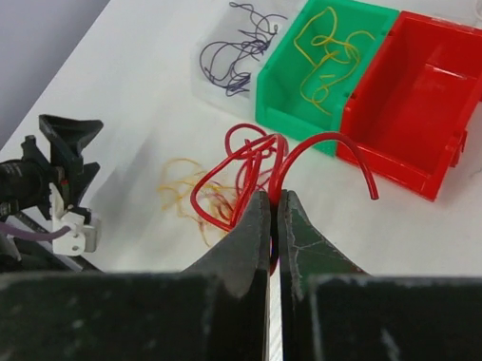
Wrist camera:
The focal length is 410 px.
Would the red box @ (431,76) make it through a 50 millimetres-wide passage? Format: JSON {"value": false}
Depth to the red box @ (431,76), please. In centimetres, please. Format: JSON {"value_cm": 50.8}
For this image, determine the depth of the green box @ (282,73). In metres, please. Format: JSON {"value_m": 0.525}
